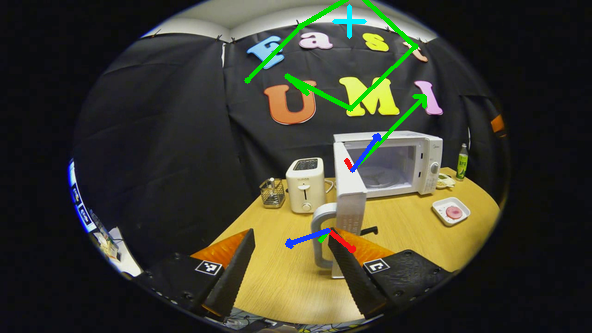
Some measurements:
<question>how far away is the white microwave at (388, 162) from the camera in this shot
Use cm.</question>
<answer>It's roughly 59.7cm from the lens.</answer>
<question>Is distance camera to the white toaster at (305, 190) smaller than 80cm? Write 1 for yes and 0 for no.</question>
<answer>1</answer>
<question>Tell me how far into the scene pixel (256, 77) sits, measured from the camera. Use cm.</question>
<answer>Estimated at 77.0cm.</answer>
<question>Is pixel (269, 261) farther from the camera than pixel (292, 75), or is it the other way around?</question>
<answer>Looks like pixel (292, 75).</answer>
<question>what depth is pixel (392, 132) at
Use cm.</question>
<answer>55.3cm or so.</answer>
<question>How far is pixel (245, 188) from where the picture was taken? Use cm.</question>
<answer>I'd estimate 95.0cm.</answer>
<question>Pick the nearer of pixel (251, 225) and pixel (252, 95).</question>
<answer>Pixel (251, 225) is nearer the lens.</answer>
